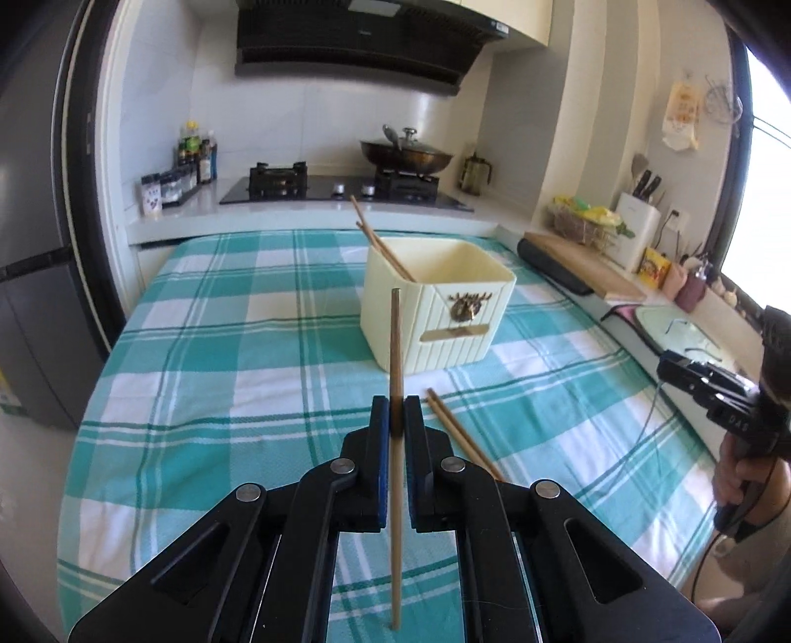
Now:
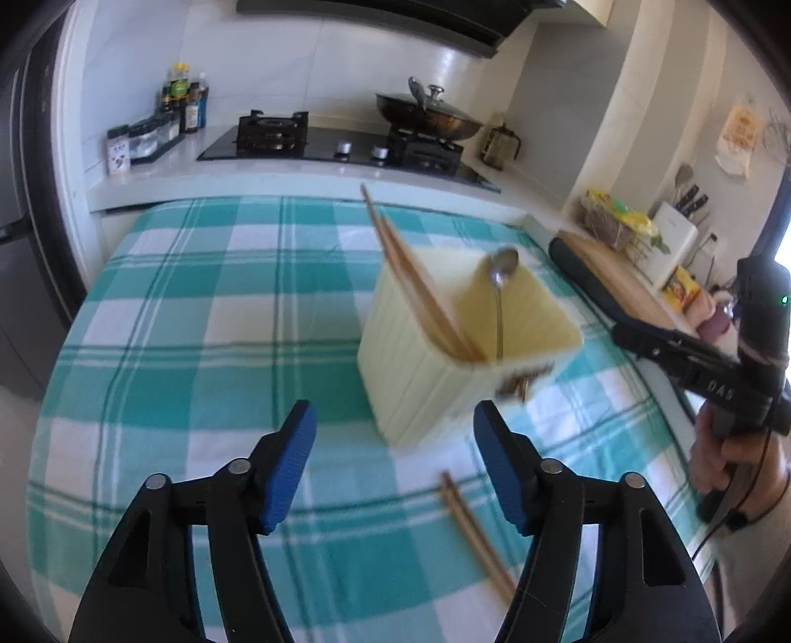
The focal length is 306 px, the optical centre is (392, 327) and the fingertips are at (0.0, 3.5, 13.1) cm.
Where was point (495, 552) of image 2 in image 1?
[477, 447]
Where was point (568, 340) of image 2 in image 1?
[501, 276]
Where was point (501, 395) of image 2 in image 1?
[457, 320]
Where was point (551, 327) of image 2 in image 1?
[489, 271]
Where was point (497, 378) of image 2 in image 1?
[446, 300]
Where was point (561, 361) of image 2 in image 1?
[500, 294]
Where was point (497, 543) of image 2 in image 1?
[478, 440]
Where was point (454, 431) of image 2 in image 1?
[432, 361]
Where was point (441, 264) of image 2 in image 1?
[409, 247]
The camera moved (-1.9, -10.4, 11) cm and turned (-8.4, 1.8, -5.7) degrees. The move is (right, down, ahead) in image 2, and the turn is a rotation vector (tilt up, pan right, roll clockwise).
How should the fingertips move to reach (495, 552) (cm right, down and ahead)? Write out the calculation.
Match in image 1: (477, 447)
Lens distortion: too large to triangulate
Depth ≈ 19.6 cm
Right of the camera ≈ 8.7 cm
Down from the camera ≈ 19.0 cm
Offset = (right, down, depth) - fingertips = (8.7, 19.0, 19.6) - (0.0, 3.5, 13.1) = (8.7, 15.5, 6.5) cm
Between the fingers? no
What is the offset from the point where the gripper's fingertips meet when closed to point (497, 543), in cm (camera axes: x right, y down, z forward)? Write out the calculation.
Match in image 1: (478, 440)
Lens distortion: too large to triangulate
Depth ≈ 20.4 cm
Right of the camera ≈ 9.0 cm
Down from the camera ≈ 18.6 cm
Offset = (right, down, depth) - fingertips = (9.0, 18.6, 20.4) - (0.0, 3.5, 13.1) = (9.0, 15.1, 7.3) cm
Between the fingers? no
